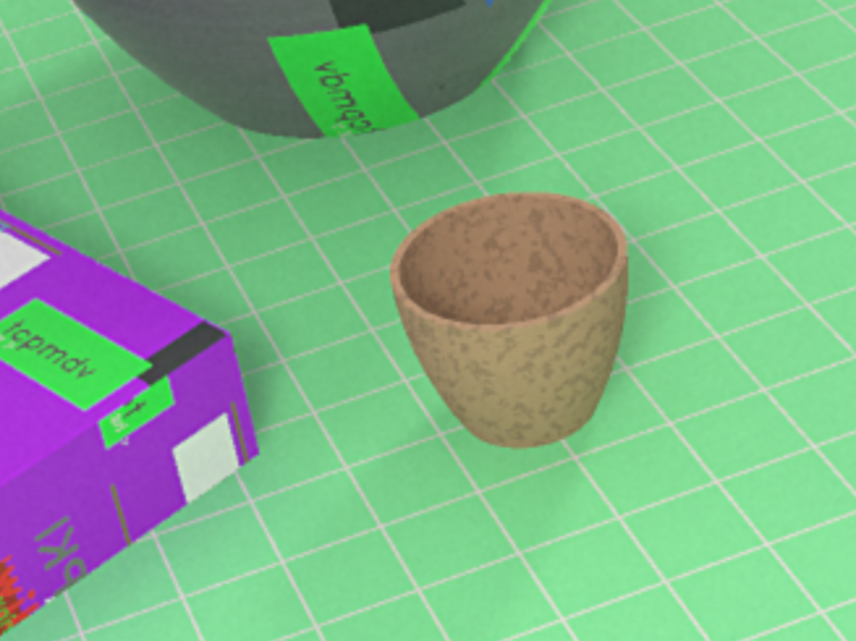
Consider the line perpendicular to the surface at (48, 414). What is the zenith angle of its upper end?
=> 0 deg.
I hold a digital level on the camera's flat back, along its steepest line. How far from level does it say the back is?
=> 54 deg.
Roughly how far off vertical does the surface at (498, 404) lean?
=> 16 deg.
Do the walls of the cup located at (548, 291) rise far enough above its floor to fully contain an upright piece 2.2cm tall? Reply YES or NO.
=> YES.
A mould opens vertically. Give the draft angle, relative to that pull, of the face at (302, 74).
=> 29 deg.
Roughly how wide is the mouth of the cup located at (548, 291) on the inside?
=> 4.8cm.
